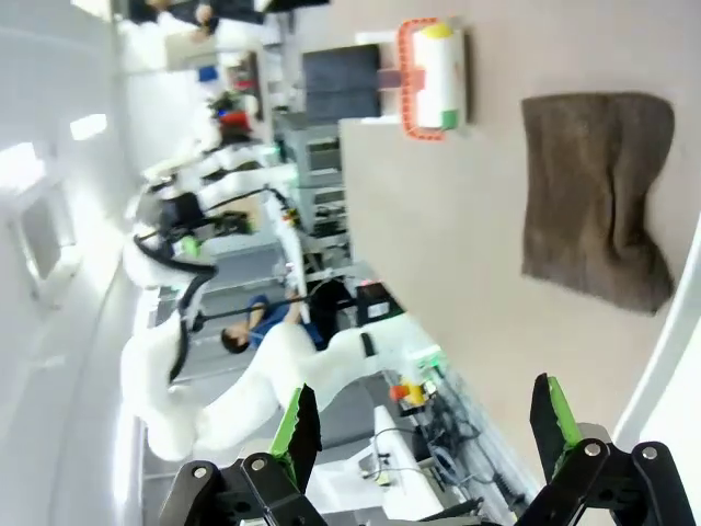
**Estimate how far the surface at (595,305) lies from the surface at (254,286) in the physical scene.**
~17.2 feet

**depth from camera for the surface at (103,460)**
~7.8 feet

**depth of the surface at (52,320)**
~7.3 feet

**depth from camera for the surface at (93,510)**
~6.4 feet

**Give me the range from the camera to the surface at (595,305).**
~0.9 feet

